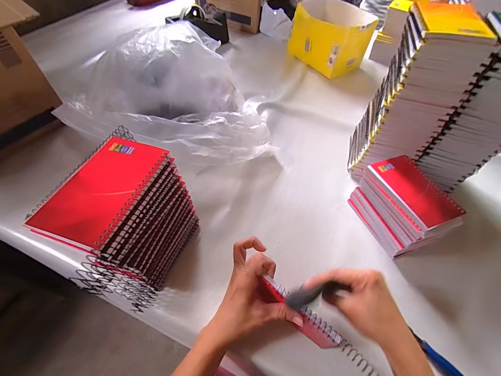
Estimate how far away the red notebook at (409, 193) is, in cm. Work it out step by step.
Opposite edges: (381, 160), (446, 223)
Real size ≈ 14.8 cm
Apparent size = √((446 - 381)² + (223 - 160)²) = 91 px
Focal length ≈ 240 px
Distance from the camera = focal length · real size / apparent size = 240 · 14.8 / 91 = 39.0 cm
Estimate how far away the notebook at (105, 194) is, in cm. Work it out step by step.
Opposite edges: (152, 145), (58, 239)
Real size ≈ 14.3 cm
Apparent size = √((152 - 58)² + (239 - 145)²) = 133 px
Distance from the camera = focal length · real size / apparent size = 240 · 14.3 / 133 = 25.8 cm
